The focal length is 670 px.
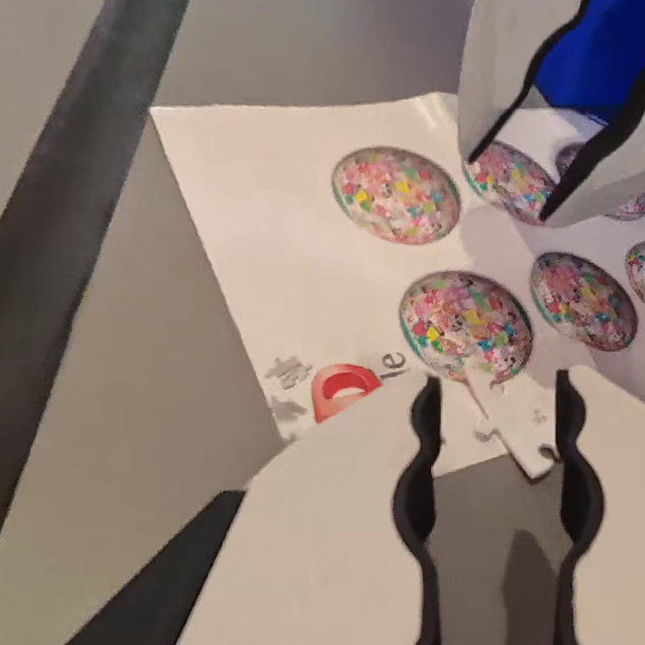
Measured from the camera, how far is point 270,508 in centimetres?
9.3

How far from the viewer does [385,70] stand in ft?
0.958

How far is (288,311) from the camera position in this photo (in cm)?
20.9

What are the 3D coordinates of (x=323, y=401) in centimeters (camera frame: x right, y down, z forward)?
(0.2, 2.3, 19.2)

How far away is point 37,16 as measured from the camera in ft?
0.870

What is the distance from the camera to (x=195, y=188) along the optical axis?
232 millimetres

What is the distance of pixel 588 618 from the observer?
65mm

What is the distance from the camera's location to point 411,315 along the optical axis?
21.6cm

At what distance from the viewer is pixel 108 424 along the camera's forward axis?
17.9cm

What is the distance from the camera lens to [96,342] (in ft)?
0.634
